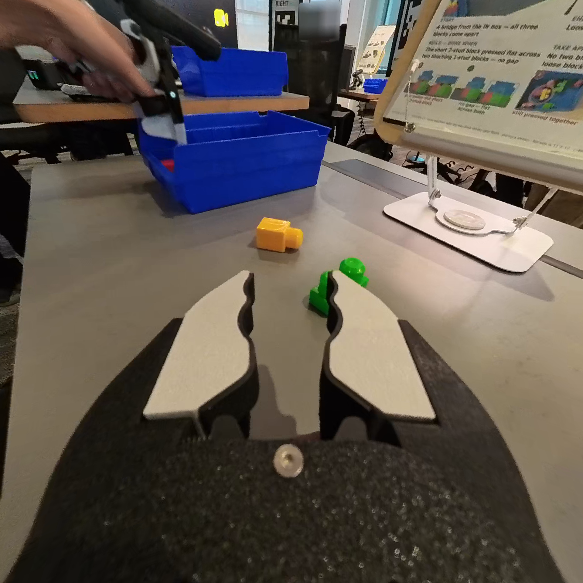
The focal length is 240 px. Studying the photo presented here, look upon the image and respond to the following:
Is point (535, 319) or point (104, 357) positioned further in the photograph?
point (535, 319)

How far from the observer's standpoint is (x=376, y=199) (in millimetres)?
478

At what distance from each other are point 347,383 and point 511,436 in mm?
198

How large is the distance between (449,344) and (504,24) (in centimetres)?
35.5

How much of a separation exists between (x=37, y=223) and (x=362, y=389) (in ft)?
1.636

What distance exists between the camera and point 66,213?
0.383m

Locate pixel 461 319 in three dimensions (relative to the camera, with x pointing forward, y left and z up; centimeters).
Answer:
(25.8, -18.0, -3.0)

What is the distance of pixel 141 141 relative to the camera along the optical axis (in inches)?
17.87

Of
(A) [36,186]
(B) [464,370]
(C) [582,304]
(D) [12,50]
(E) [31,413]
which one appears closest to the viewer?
(E) [31,413]

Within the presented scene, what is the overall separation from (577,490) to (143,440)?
0.256 metres

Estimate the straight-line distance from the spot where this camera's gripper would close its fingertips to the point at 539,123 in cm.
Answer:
32.6

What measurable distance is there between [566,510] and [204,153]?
1.568 feet

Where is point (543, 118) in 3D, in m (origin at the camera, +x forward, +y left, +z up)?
(0.252, -0.260, 0.178)

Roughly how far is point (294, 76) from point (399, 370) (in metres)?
2.100

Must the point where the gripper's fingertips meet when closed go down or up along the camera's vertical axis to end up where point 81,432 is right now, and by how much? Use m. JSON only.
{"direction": "down", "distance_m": 0.043}

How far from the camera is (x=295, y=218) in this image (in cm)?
40.7

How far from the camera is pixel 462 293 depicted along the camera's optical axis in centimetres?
28.9

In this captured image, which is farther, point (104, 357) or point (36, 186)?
point (36, 186)

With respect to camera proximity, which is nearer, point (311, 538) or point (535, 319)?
point (311, 538)

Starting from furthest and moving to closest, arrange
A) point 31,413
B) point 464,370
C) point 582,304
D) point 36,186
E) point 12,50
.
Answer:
1. point 12,50
2. point 36,186
3. point 582,304
4. point 464,370
5. point 31,413

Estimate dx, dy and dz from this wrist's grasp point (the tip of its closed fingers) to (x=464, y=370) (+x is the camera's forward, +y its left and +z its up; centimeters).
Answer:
(7.2, -15.3, -7.9)

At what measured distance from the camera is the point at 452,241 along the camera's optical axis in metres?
0.367

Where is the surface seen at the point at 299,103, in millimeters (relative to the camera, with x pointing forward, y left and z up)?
(799, -25, 613)

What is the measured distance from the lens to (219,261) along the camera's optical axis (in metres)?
0.312

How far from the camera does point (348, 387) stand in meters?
0.068

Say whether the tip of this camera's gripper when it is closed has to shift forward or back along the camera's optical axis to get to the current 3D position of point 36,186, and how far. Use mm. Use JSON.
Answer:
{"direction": "forward", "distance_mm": 306}

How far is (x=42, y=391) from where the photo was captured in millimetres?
185
